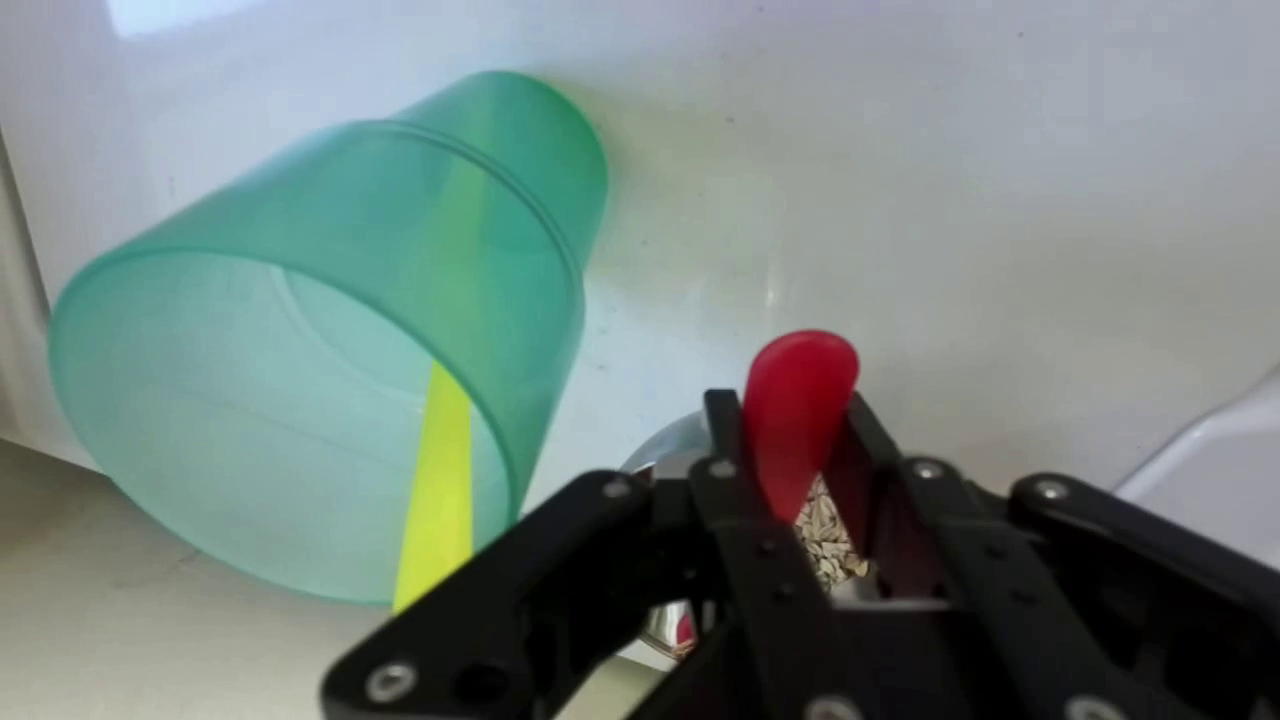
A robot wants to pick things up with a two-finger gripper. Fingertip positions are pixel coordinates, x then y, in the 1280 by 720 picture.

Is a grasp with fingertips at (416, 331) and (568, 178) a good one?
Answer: Yes

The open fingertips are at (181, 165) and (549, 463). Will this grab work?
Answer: Yes

